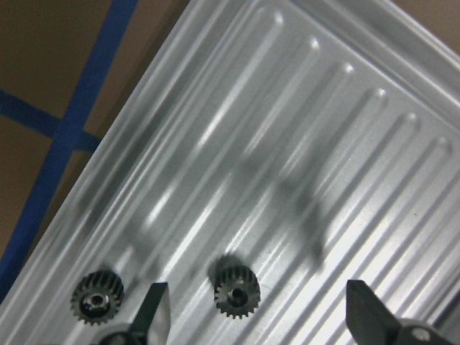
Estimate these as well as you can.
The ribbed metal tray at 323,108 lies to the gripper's right.
